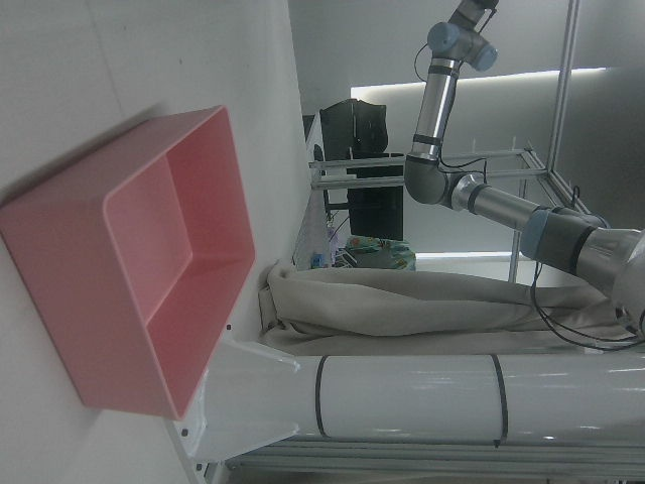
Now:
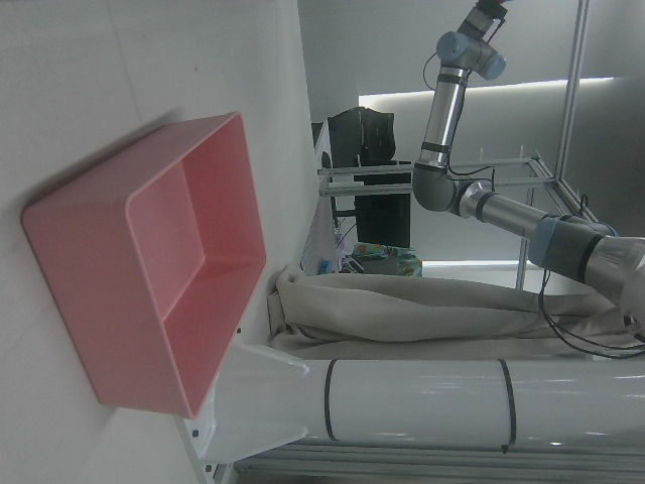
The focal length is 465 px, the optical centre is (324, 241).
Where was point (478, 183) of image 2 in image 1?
[470, 175]
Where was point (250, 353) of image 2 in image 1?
[240, 350]
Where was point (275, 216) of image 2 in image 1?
[266, 210]
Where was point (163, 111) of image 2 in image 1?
[147, 105]
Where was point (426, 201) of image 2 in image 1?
[418, 193]
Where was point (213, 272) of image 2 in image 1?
[201, 269]
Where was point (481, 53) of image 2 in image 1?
[472, 44]
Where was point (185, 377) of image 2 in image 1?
[172, 377]
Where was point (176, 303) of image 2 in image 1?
[163, 301]
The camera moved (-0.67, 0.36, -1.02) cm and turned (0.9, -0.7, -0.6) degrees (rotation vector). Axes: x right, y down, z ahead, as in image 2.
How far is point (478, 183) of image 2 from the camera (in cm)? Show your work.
Same point in image 1: (470, 175)
Lens distortion: small
With the camera's turn undone = (470, 175) rotated by (-0.9, 0.7, 0.6) degrees = (477, 184)
Disparity in x = 477 - 478 = -1 px, too small to triangulate
Estimated depth ~ 119.8 cm
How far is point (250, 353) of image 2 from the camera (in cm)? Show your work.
Same point in image 1: (240, 350)
Lens distortion: small
With the camera's turn undone = (240, 350) rotated by (-0.9, 0.7, 0.6) degrees = (244, 357)
Disparity in x = 244 - 250 = -6 px, too small to triangulate
Estimated depth ~ 72.0 cm
